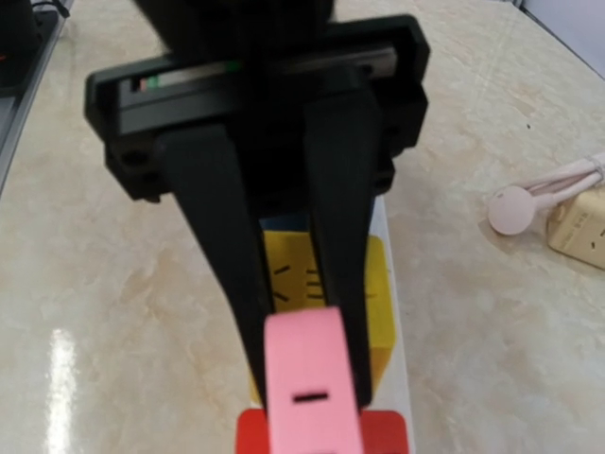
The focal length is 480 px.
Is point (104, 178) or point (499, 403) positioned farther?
point (104, 178)

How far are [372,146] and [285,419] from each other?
0.226 feet

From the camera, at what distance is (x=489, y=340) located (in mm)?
289

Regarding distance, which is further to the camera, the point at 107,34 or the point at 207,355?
the point at 107,34

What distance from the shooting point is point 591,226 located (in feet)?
1.034

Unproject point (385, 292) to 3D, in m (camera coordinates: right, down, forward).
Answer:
(0.036, 0.027, 0.196)

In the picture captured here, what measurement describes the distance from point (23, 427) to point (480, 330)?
27.5 cm

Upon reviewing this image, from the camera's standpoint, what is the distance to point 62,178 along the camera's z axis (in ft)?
1.166

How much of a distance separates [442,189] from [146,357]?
0.260 meters

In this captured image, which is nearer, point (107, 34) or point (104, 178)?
point (104, 178)

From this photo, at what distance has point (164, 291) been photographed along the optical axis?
293mm

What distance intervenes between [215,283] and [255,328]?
19.1 cm

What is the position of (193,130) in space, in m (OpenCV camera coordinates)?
(-0.026, -0.024, 0.119)

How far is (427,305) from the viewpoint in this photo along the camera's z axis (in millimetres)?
304

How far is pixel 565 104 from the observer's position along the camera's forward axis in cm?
51.6

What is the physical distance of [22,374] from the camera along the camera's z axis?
0.245 m

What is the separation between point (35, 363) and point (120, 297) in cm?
6.5

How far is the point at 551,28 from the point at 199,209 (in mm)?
818

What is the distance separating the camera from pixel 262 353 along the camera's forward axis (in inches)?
4.54

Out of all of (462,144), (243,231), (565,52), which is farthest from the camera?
(565,52)

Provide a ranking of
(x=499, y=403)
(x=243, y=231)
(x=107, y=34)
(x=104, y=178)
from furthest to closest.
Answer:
1. (x=107, y=34)
2. (x=104, y=178)
3. (x=499, y=403)
4. (x=243, y=231)

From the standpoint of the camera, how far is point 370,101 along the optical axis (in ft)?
0.398

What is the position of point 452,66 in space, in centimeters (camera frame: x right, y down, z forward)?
(18.4, -19.1, 54.4)
